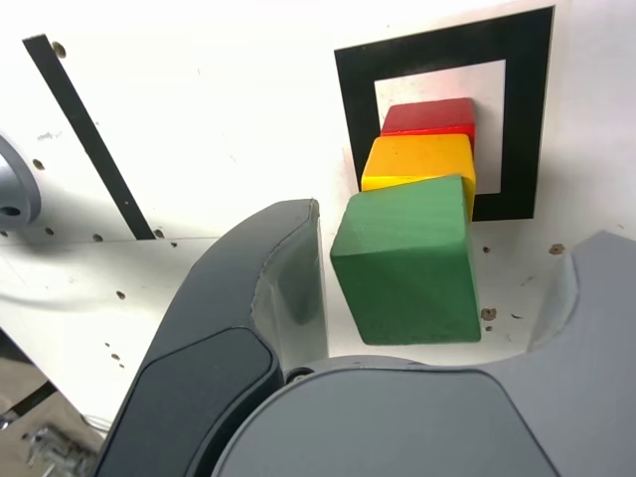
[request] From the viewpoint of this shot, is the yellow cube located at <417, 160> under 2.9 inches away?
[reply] No
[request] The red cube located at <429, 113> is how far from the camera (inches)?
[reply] Approx. 7.2 inches
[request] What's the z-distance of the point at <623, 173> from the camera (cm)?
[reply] Approx. 19.4 centimeters
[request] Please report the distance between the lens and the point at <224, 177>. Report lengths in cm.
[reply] Approx. 25.7 centimeters
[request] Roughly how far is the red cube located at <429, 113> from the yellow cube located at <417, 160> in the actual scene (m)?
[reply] Approx. 0.047 meters
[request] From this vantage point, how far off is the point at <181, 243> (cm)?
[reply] Approx. 30.4 centimeters
